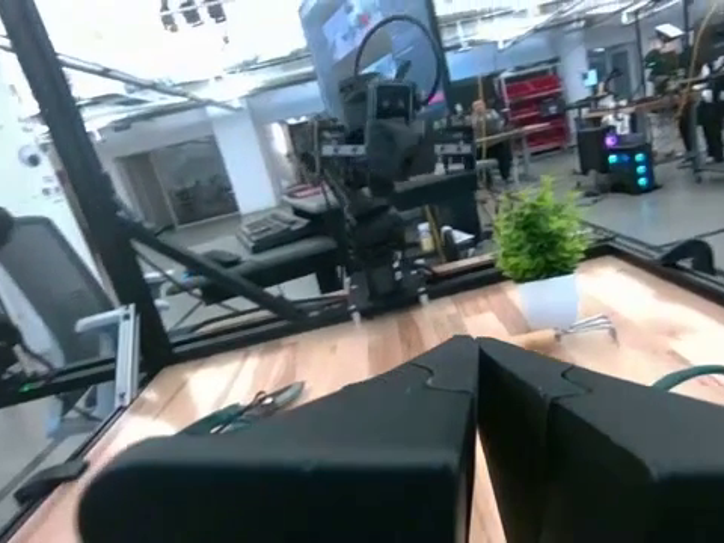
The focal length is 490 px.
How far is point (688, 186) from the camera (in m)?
4.69
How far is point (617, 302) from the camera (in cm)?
61.1
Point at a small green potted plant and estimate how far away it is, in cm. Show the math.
Location: (540, 236)
Endpoints: (522, 192), (566, 325)
Apparent size = √((566 - 522)² + (325 - 192)²) = 140 px
True size ≈ 16.2 cm
Distance from the camera = focal length × true size / apparent size = 490 × 16.2 / 140 = 56.7 cm
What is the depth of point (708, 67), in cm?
414.1
